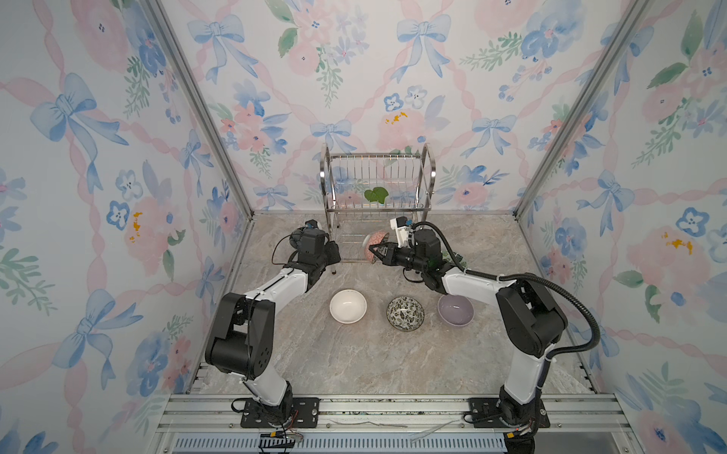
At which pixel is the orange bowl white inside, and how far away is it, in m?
(348, 306), 0.931 m
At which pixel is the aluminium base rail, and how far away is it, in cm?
(175, 413), 76.9 cm
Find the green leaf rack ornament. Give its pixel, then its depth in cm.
(378, 193), 90.3 cm
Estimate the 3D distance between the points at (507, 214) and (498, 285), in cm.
80.4
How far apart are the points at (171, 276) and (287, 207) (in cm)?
57.3
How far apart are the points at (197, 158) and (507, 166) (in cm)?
110.4
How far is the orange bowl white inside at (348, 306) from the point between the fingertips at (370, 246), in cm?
21.4
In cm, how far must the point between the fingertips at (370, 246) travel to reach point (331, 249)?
12.4
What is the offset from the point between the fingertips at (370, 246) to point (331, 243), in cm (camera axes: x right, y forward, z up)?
-11.8, -3.9, 1.1
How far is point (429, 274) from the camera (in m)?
0.741
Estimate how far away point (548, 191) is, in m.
1.086
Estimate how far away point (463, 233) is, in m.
1.166
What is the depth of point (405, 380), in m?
0.810
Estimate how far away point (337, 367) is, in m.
0.831
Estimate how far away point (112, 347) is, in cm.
59.2
